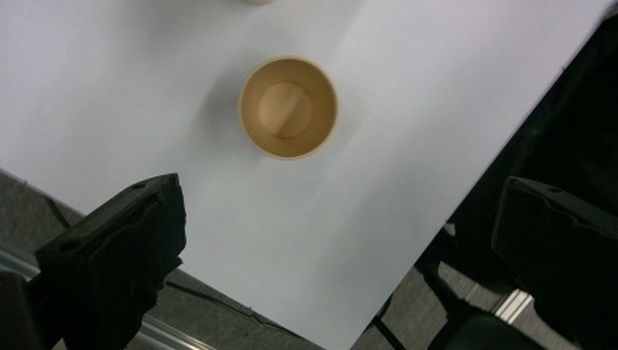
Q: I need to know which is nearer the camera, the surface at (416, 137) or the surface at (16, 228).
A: the surface at (416, 137)
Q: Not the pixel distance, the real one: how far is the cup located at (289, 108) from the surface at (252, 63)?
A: 5.3 centimetres
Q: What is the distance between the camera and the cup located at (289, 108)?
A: 30.5 centimetres
